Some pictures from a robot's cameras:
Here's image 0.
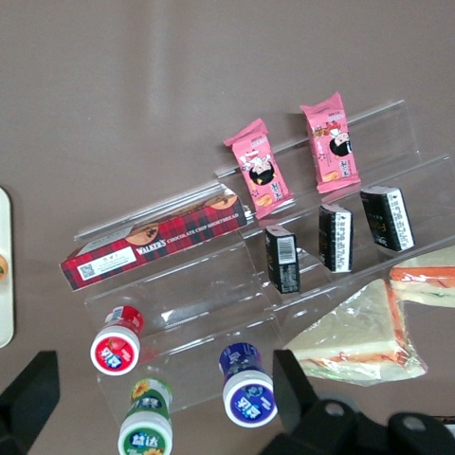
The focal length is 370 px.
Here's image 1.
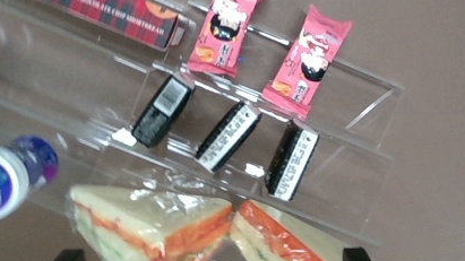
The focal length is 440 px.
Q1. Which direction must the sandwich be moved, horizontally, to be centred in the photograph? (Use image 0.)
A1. left

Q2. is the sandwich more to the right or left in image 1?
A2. left

